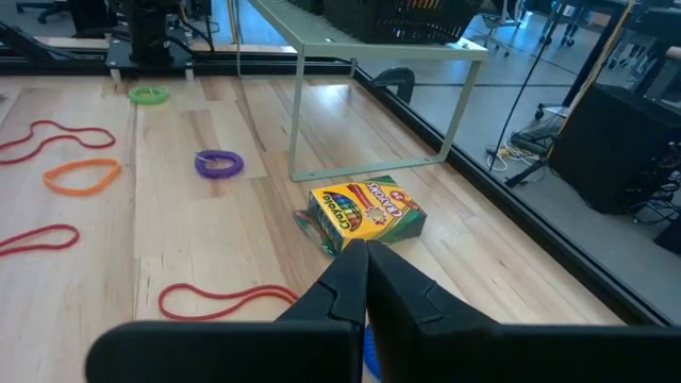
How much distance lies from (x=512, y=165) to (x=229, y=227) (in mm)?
2345

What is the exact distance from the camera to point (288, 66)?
64.9cm

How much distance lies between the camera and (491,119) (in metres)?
2.891

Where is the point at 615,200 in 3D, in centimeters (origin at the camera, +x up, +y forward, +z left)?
(-3.5, 193.3, -157.2)

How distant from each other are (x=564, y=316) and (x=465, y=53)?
0.283 meters

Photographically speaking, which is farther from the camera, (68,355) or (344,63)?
(344,63)

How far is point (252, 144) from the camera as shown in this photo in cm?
44.6

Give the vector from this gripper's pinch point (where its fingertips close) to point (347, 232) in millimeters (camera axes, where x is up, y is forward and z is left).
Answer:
(-15, 198, 2)

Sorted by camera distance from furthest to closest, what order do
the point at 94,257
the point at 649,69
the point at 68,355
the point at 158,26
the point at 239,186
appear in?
the point at 649,69 → the point at 158,26 → the point at 239,186 → the point at 94,257 → the point at 68,355

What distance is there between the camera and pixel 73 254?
10.82 inches

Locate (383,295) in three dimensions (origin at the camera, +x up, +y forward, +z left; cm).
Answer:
(-2.3, 8.0, -1.1)

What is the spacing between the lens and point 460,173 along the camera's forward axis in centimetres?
46.9

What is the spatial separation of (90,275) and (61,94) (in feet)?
1.136

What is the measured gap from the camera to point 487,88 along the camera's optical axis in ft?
11.552

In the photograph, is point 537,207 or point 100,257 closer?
point 100,257

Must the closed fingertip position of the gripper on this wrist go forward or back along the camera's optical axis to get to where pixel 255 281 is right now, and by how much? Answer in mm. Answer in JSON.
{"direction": "forward", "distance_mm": 174}

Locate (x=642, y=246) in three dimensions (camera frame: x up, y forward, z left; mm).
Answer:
(-270, 1785, -1591)

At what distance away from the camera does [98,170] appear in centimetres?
35.9

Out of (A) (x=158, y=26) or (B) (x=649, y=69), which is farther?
(B) (x=649, y=69)

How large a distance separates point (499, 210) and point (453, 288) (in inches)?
6.15

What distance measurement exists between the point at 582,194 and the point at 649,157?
1.230 feet

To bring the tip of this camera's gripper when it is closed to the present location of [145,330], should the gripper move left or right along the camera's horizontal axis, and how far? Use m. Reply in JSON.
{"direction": "left", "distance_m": 0.030}

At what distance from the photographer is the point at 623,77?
2.569 meters

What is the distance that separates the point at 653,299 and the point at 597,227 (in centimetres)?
46.5

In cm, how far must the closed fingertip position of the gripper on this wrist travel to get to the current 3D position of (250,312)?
18.3

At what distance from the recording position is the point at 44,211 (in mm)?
306

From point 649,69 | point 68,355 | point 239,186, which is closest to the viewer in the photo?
point 68,355
